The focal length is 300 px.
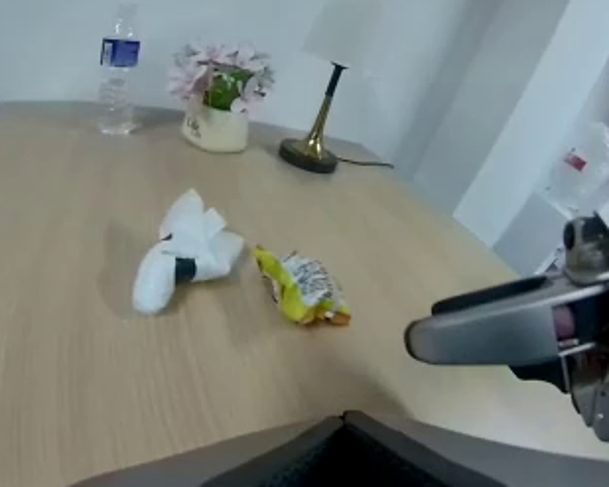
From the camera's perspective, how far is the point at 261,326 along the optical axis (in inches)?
9.79

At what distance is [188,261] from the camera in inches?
9.17

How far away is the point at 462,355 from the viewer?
5.30 inches

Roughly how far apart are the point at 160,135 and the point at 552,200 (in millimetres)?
1647

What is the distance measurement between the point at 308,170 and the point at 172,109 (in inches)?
14.80

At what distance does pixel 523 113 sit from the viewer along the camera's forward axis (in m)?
0.796

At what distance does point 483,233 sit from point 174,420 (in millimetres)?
1359

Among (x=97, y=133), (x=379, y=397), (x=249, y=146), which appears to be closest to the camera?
(x=379, y=397)

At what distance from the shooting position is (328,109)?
0.574 metres

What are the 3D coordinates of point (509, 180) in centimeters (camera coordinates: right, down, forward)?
(79.9, -26.3, 100.3)

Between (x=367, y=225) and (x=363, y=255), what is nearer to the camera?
(x=363, y=255)

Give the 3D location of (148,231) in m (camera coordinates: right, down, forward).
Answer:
(-0.167, -0.014, 0.305)

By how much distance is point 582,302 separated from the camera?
0.339 feet

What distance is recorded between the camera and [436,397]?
0.758 ft

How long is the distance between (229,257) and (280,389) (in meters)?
0.126

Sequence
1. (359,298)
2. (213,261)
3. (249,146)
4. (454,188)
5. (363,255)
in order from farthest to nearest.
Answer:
(454,188) > (249,146) > (363,255) > (359,298) > (213,261)

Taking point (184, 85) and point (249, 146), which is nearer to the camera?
point (184, 85)

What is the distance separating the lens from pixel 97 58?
53.1cm

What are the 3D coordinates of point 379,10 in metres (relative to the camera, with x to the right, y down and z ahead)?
(0.122, -0.419, 0.450)

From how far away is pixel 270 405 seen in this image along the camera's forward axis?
19.3cm

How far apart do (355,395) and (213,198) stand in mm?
304

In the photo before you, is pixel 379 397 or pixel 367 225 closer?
pixel 379 397

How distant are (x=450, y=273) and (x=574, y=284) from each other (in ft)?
1.107
